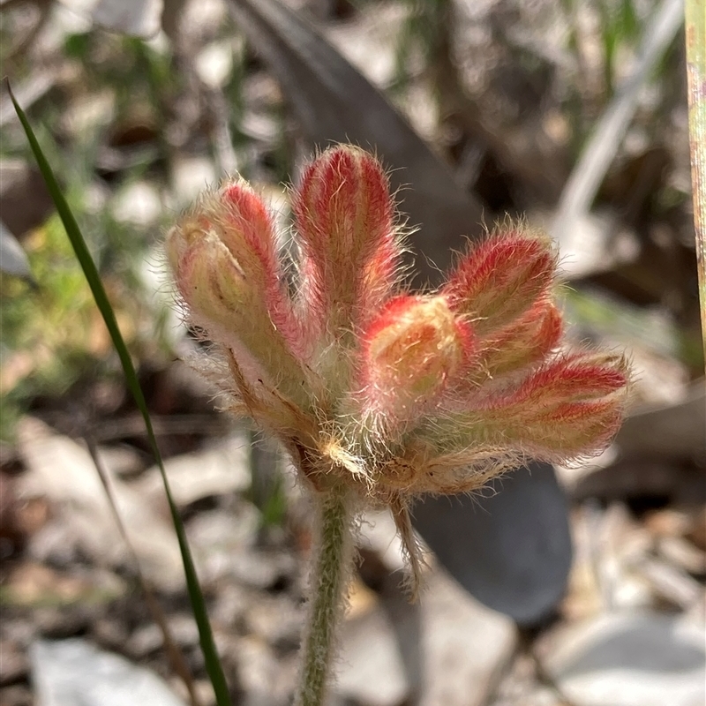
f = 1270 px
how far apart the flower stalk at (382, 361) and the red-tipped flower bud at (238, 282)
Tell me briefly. 0.6 inches or so.
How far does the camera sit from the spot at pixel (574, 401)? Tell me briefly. Roughly 4.7 inches from the viewpoint.
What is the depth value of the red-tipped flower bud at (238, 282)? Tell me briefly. That's 4.6 inches.
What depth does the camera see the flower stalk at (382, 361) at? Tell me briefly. 4.5 inches from the camera.
